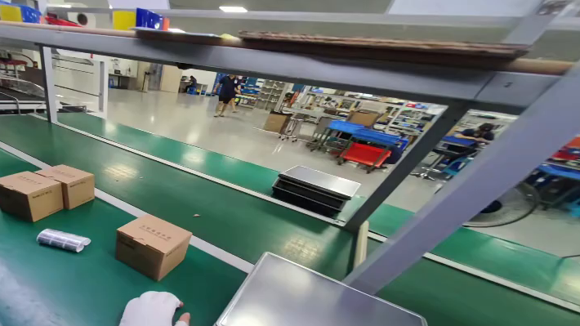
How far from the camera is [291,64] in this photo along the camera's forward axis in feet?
1.483

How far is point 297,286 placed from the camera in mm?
450

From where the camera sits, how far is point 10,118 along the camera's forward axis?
1188mm

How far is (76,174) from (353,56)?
68.4cm

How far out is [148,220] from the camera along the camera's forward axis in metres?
0.474

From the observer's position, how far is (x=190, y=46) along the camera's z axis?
481 millimetres

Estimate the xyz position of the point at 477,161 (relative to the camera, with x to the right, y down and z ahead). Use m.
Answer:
(0.217, 0.002, 0.431)

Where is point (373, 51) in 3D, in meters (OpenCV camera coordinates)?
(0.097, -0.190, 0.425)

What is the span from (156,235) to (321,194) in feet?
2.225

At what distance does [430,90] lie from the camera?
0.431m

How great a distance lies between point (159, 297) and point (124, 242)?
0.154 metres

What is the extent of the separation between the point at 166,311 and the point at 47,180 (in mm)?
512

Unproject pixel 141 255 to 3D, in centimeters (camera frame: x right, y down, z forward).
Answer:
(-26.8, 23.5, 41.2)

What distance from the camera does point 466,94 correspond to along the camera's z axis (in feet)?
1.391

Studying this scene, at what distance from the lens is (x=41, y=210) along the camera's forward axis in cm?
45.6

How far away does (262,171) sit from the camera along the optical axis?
6381mm
